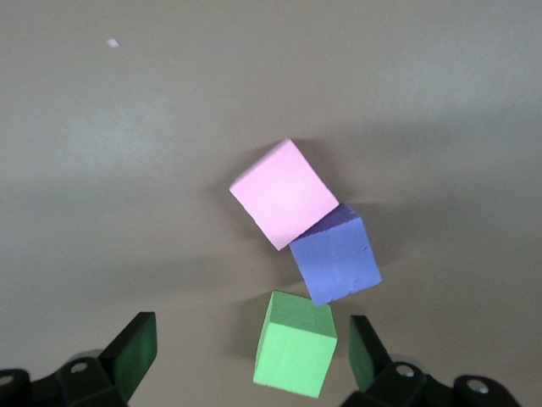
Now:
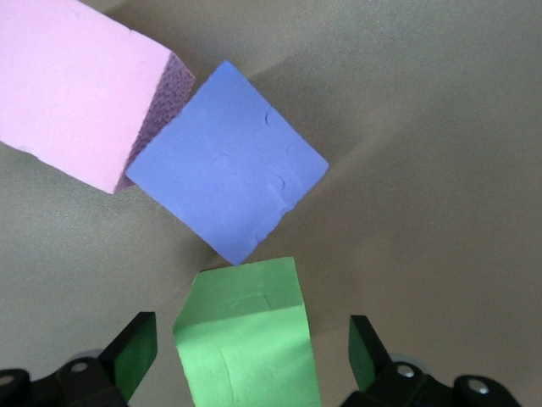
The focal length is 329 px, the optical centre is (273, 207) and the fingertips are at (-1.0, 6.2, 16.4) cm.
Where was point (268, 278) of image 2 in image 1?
[317, 313]
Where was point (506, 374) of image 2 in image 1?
out of view
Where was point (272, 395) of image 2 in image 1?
[298, 377]
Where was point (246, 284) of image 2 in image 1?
[305, 312]
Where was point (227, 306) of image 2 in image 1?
[296, 321]
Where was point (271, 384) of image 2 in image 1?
[300, 371]
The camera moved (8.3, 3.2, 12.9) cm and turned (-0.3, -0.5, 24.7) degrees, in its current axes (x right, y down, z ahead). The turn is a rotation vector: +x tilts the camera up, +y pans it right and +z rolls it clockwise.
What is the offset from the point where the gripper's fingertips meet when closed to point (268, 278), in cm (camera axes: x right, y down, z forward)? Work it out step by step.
Match in image 1: (317, 313)
Lens distortion: small
Without the rotation = (317, 313) rotated by (0.3, 0.5, -24.7) degrees = (360, 283)
Parallax in x = 360 - 268 = 92 px
Pixels from centre = 360 - 273 = 87 px
Depth = (focal length · move right - pixels from centre · move ahead) / parallax = (329 · 8.3 - 87 · 12.9) / 92 = (2730.7 - 1122.3) / 92 = 1608.4 / 92 = 17.5 cm
Right of the camera = (x - centre x) · depth / focal length = (268 - 273) · 17.5 / 329 = -0.3 cm
Down from the camera = (y - centre y) · depth / focal length = (278 - 207) · 17.5 / 329 = 3.8 cm
From the fingertips = (right, down, depth) - fingertips = (-0.3, 3.8, 17.5) - (-1.0, 6.2, 16.4) = (0.7, -2.4, 1.1) cm
Between the fingers? no
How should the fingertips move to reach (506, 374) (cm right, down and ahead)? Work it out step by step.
Match in image 1: out of view, so can't triangulate
Estimated depth ≈ 23.3 cm
Right of the camera ≈ 16.7 cm
Down from the camera ≈ 11.9 cm
From the fingertips = (right, down, depth) - fingertips = (16.7, 11.9, 23.3) - (-1.0, 6.2, 16.4) = (17.7, 5.7, 6.9) cm
Between the fingers? no
